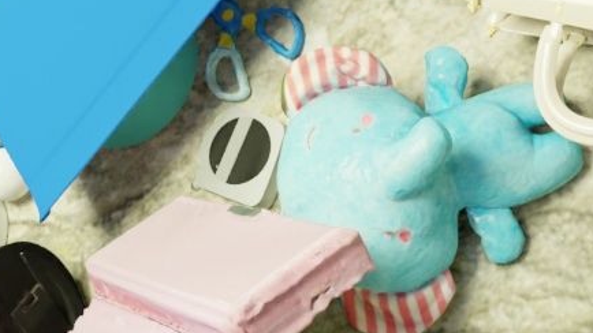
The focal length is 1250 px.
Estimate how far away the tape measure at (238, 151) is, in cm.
85.1
